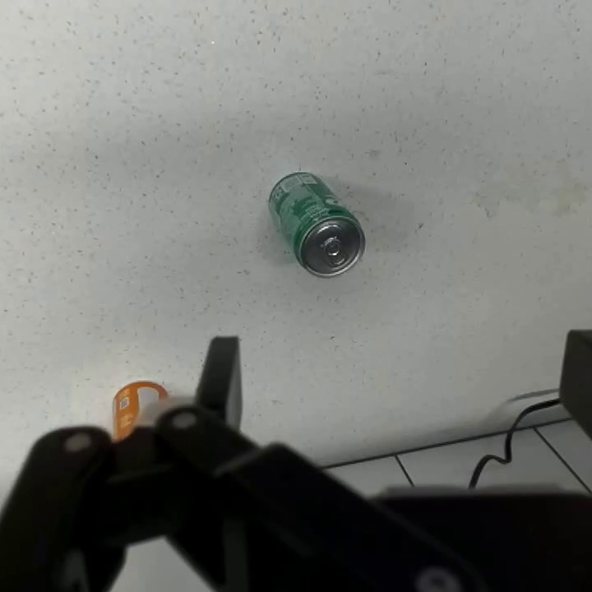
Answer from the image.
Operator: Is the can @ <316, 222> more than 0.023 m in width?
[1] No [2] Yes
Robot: [2]
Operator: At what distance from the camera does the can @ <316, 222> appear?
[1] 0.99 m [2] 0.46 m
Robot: [2]
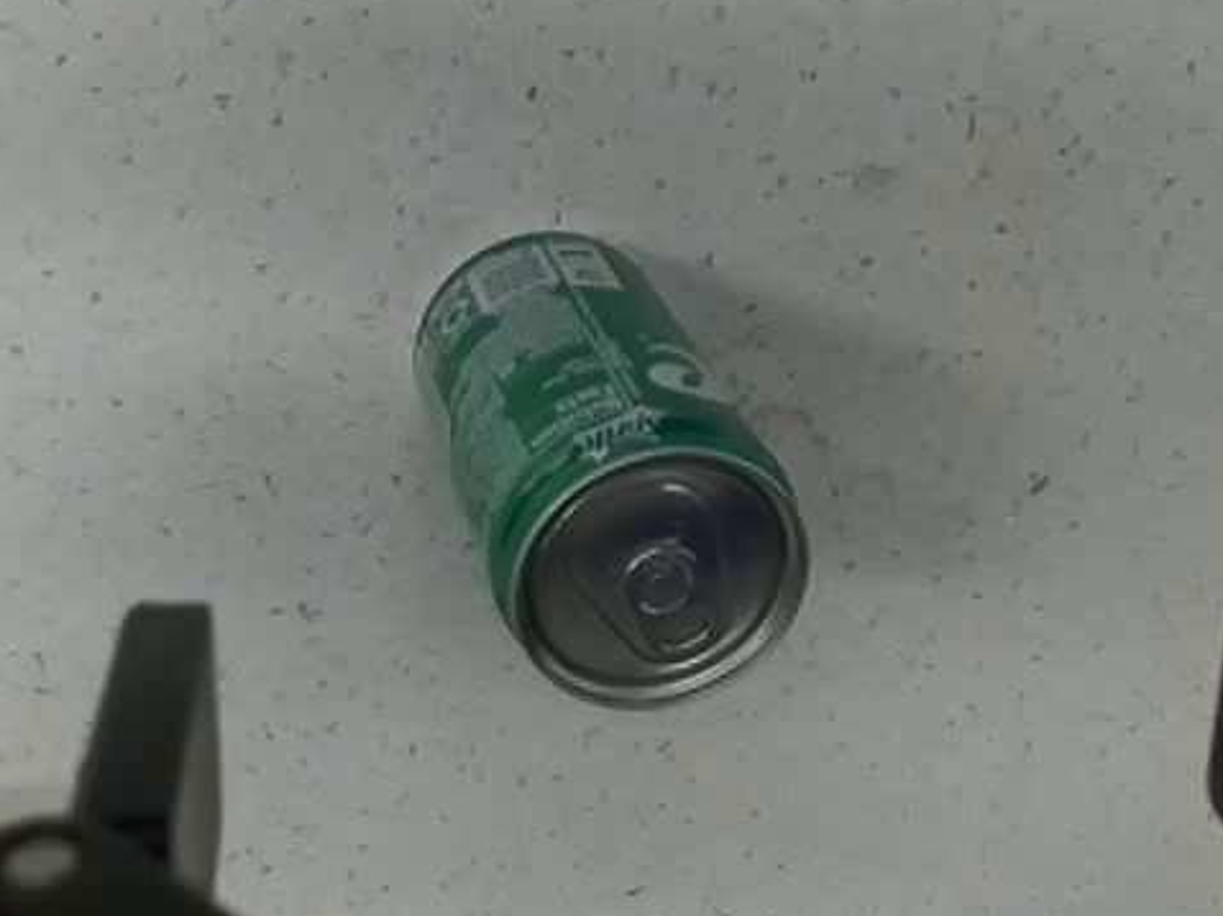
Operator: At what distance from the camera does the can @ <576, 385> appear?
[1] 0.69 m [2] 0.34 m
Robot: [2]
